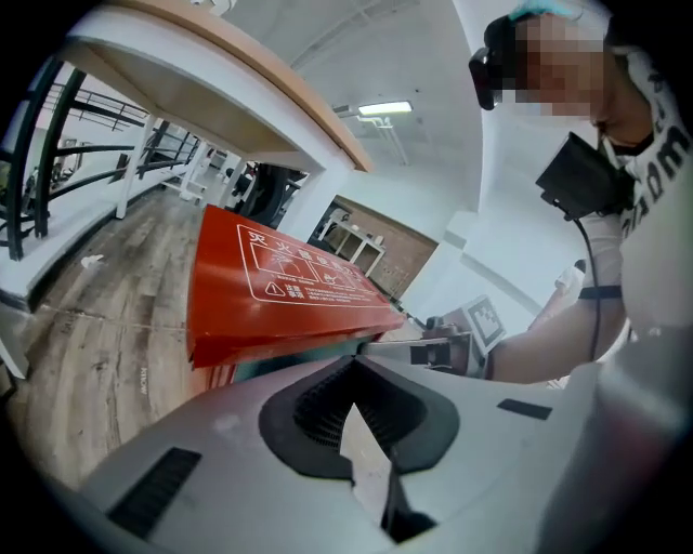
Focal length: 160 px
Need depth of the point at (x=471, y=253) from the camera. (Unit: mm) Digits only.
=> 2372
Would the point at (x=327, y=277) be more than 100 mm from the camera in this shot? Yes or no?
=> Yes.
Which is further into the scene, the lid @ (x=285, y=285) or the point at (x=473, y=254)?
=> point at (x=473, y=254)
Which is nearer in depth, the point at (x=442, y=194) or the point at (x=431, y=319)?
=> point at (x=431, y=319)
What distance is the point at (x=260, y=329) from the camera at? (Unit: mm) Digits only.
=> 99
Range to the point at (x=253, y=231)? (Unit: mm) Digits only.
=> 191
